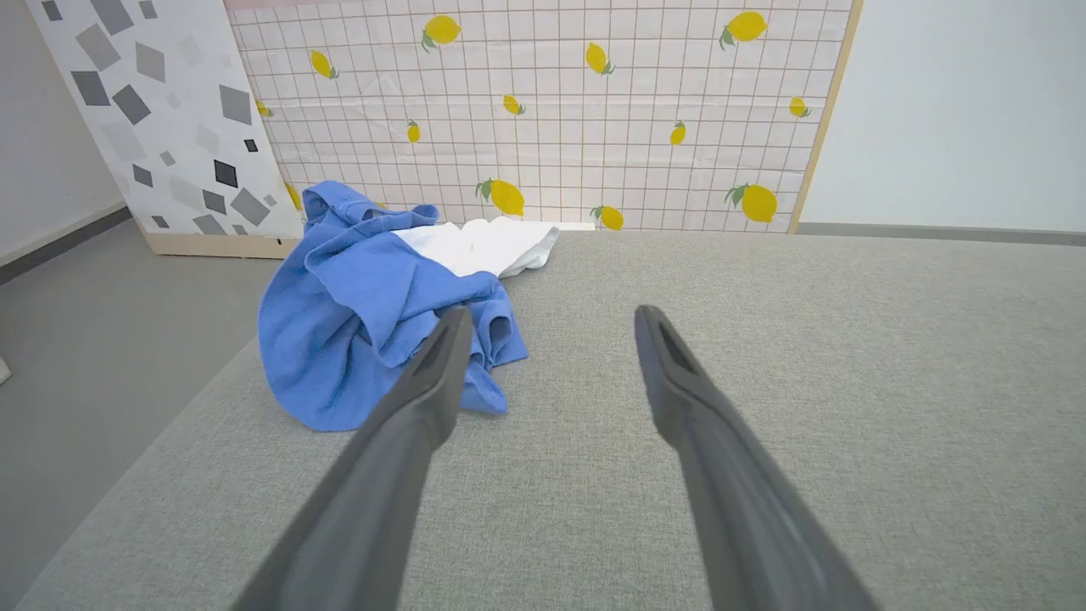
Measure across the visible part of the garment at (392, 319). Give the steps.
Actual size ≈ 18.2 cm
Opposite edges: (265, 293), (525, 347)
Size in pixels = √((525 - 265)² + (347 - 293)²) = 266 px
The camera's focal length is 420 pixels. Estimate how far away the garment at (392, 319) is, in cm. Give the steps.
Depth = focal length × actual size / size in pixels = 420 × 18.2 / 266 = 28.7 cm
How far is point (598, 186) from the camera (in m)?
0.953
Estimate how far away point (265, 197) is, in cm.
104.4
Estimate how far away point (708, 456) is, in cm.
6.8
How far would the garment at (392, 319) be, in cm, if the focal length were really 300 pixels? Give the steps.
Depth = focal length × actual size / size in pixels = 300 × 18.2 / 266 = 20.5 cm
